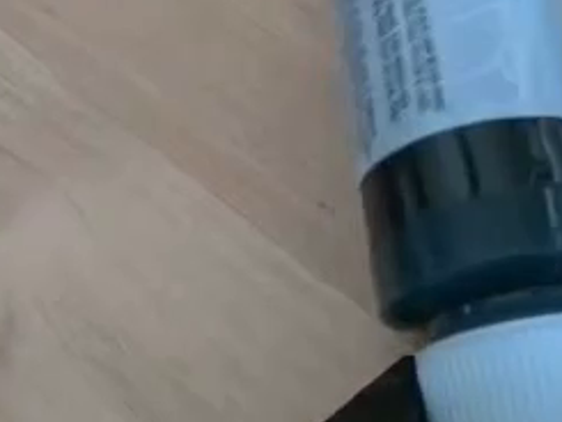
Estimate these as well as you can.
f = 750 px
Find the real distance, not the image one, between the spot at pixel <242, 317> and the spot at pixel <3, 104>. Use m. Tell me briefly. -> roughly 0.058 metres
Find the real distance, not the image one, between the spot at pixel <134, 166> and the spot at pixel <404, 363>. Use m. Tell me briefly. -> roughly 0.057 metres
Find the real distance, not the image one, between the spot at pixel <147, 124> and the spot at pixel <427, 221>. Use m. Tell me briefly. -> roughly 0.062 metres
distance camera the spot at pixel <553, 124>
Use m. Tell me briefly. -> 0.084 metres from the camera.
